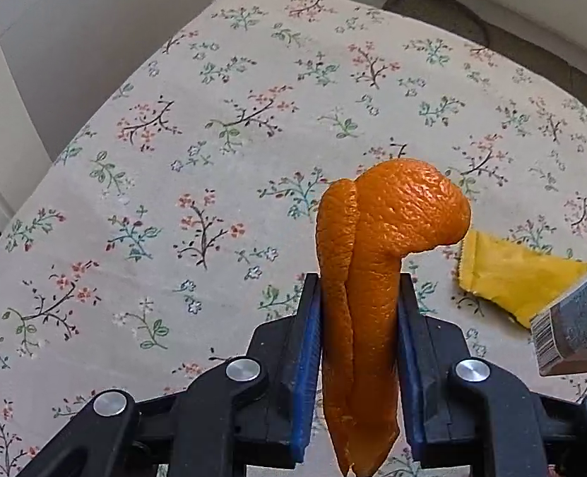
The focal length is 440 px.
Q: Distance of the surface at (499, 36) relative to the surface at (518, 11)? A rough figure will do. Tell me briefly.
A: 8 cm or so.
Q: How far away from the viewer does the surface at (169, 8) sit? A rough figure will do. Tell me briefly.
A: Around 59 cm.
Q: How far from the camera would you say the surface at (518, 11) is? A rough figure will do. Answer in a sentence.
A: The surface at (518, 11) sits about 82 cm away.
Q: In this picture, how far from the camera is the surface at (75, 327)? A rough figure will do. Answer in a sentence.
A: I'd say 27 cm.
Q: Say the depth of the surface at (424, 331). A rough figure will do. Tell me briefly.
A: Estimated at 9 cm.
